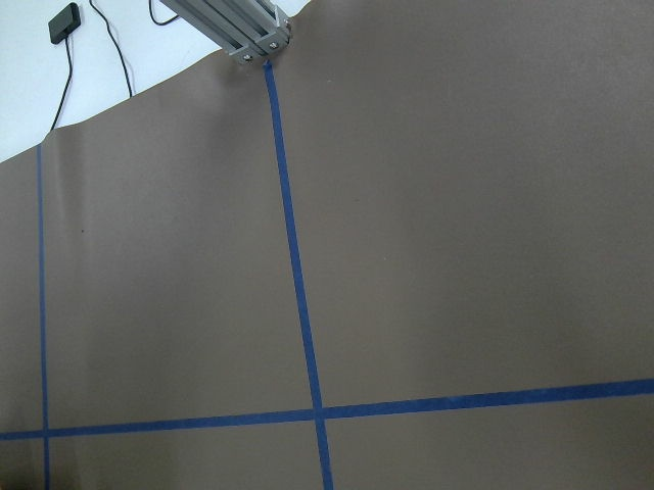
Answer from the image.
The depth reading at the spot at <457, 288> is 38.7 cm.
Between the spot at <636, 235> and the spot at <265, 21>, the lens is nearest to the spot at <636, 235>.
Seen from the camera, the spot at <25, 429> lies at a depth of 61.9 cm.
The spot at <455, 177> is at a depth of 39.7 cm.
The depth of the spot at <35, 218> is 65.8 cm.
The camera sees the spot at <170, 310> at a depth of 52.6 cm.
